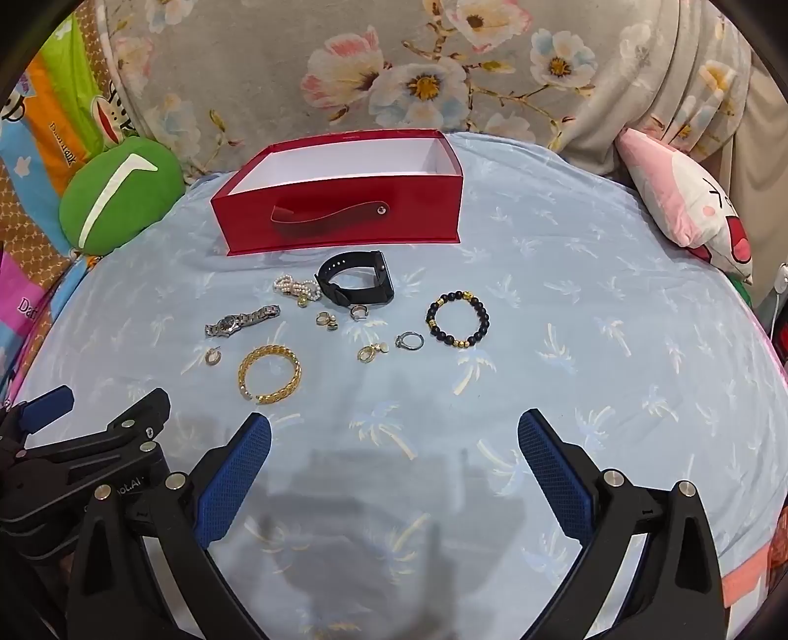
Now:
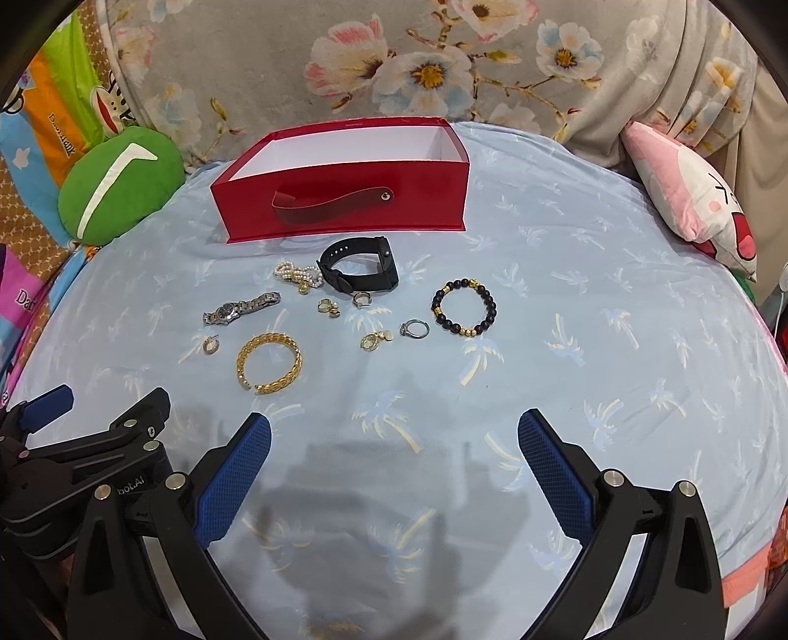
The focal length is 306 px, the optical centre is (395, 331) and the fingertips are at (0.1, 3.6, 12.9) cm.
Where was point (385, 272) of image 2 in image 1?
[381, 285]
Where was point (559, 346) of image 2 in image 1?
[551, 356]
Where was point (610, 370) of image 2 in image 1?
[602, 378]
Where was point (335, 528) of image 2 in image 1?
[333, 531]
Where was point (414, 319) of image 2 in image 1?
[409, 331]
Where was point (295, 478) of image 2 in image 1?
[295, 483]
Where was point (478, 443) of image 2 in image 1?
[473, 449]
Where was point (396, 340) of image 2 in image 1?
[391, 352]
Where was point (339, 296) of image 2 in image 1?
[336, 309]
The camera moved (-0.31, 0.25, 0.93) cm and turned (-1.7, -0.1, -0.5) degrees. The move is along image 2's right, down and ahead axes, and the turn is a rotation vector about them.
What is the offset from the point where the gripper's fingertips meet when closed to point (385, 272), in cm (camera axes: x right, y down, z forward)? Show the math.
Match in image 1: (381, 285)
Lens distortion: small
Corrected for the turn = (381, 285) rotated by (1.7, 0.1, 0.5) degrees = (382, 276)
Disparity in y = 276 − 272 = 4 px, too small to triangulate
Depth by eye ≈ 27.1 cm
Right of the camera = (x − centre x) × depth ÷ focal length = (385 − 395) × 27.1 ÷ 306 = -0.9 cm
Down from the camera = (y − centre y) × depth ÷ focal length = (272 − 331) × 27.1 ÷ 306 = -5.2 cm
From the fingertips = (right, down, depth) − fingertips = (-0.9, -5.2, 27.1) − (0.1, 3.6, 12.9) = (-1.0, -8.8, 14.2) cm
Between the fingers? no
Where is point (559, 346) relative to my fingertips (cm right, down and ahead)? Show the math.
Match in image 1: (551, 356)
Lens distortion: too large to triangulate
Depth by eye ≈ 24.7 cm
Right of the camera ≈ 14.7 cm
Down from the camera ≈ 1.4 cm
From the fingertips = (right, down, depth) − fingertips = (14.7, 1.4, 24.7) − (0.1, 3.6, 12.9) = (14.6, -2.2, 11.8) cm
Between the fingers? no
